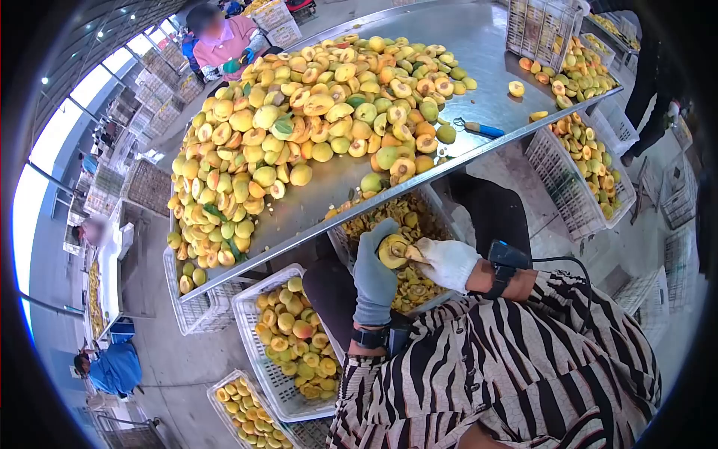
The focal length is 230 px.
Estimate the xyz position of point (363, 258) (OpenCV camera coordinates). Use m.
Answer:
(-0.001, 0.061, 0.379)

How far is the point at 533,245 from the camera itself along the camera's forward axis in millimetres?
776

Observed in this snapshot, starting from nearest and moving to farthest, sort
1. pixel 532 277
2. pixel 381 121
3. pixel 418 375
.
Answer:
pixel 418 375, pixel 532 277, pixel 381 121

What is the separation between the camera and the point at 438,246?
1.214 feet

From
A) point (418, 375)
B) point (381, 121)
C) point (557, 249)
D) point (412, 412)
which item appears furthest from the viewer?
point (557, 249)

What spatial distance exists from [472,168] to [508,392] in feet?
3.101

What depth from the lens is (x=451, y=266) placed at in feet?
1.137

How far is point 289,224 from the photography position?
0.622 metres

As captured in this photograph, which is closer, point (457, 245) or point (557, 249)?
point (457, 245)

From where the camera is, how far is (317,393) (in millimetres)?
714

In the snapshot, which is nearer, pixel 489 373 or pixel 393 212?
pixel 489 373

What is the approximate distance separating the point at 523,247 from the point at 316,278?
488 millimetres

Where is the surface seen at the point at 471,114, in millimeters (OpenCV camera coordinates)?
(323, -322, 588)

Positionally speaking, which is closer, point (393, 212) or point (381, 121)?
point (381, 121)

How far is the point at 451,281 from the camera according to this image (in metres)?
0.348

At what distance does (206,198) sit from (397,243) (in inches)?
22.71

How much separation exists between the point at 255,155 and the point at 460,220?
0.787m

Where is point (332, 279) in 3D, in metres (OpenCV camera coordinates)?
(-0.071, 0.130, 0.497)

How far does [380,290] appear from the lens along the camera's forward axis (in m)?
0.370

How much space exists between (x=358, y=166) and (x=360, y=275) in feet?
1.145

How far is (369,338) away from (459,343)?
0.490 ft

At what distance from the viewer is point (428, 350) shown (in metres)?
0.315

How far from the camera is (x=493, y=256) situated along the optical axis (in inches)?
12.15
